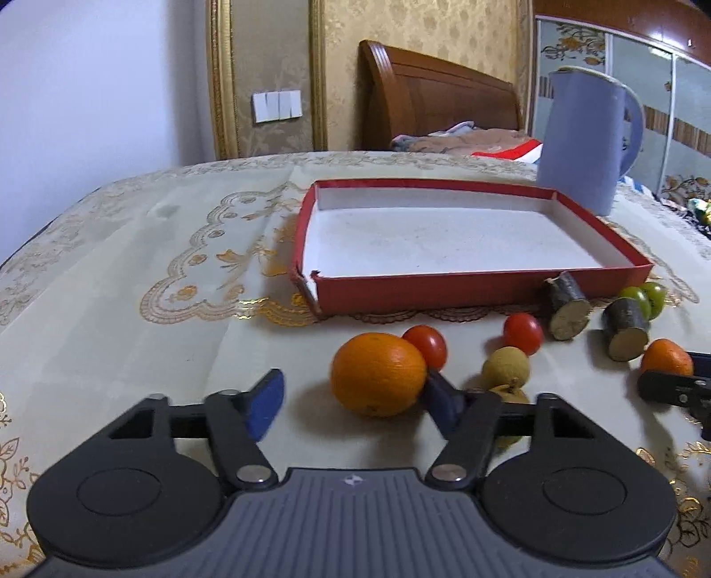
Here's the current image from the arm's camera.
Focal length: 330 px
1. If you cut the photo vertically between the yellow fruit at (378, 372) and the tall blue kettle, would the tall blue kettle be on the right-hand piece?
Yes.
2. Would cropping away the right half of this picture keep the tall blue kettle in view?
No.
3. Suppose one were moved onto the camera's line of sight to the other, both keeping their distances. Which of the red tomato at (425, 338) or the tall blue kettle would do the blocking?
The red tomato.
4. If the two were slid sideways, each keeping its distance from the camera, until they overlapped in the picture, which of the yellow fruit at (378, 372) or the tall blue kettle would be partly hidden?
The tall blue kettle.
